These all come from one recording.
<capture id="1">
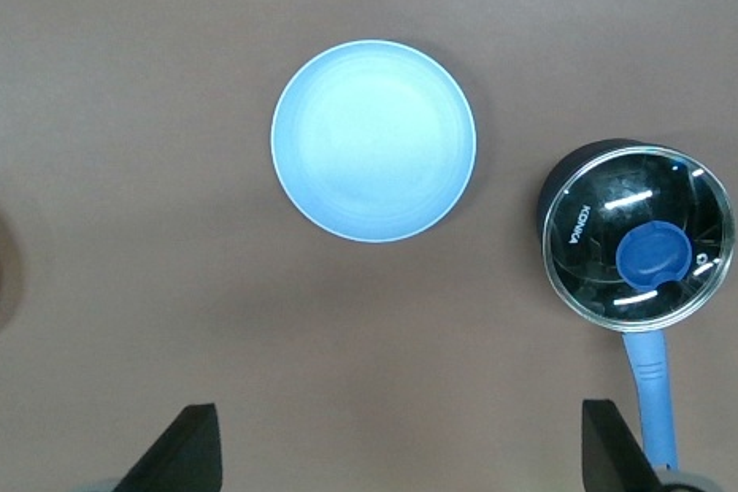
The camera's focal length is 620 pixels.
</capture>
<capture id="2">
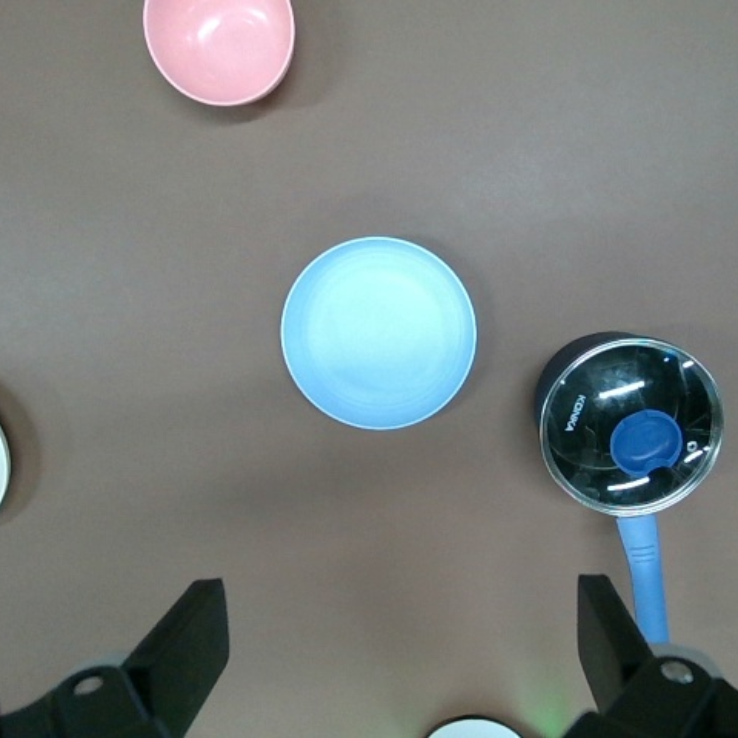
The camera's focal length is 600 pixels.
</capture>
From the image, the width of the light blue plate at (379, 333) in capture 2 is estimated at 200 millimeters.
